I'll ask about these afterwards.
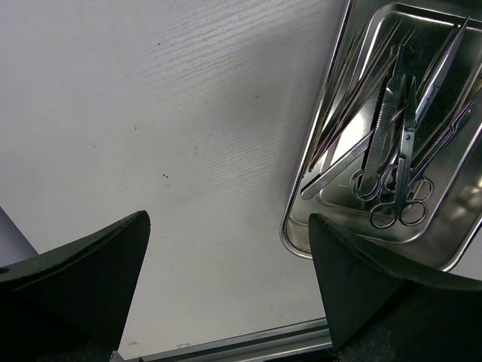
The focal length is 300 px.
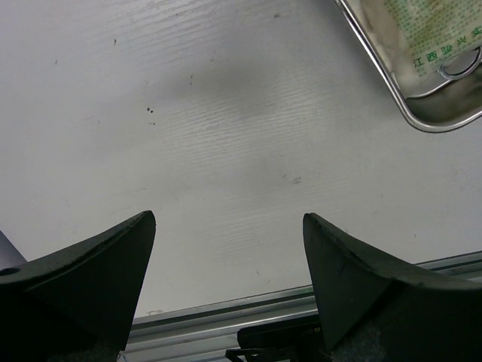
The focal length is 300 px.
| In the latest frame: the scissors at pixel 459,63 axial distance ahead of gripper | 0.12 m |
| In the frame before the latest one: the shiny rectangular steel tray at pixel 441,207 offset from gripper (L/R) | 0.19 m right |
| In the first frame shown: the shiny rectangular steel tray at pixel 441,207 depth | 0.27 m |
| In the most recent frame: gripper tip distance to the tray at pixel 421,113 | 0.17 m |
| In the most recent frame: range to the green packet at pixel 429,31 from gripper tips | 0.18 m |
